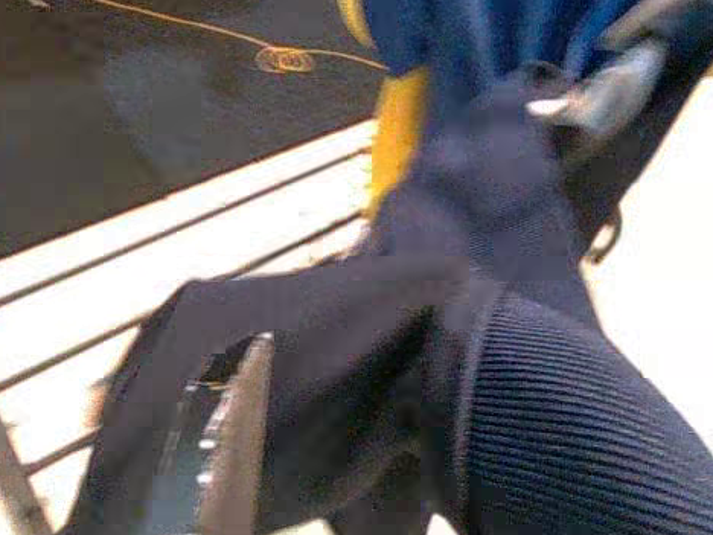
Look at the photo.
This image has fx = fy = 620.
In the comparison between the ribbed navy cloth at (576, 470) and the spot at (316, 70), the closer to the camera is the ribbed navy cloth at (576, 470).
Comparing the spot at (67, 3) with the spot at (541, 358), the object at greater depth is the spot at (67, 3).
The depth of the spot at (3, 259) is 80.4 centimetres.
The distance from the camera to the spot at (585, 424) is 10.1 centimetres.
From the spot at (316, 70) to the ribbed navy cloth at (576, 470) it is 106.1 centimetres.
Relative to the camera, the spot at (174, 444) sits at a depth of 7.0 centimetres.
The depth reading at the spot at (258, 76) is 104.8 centimetres.
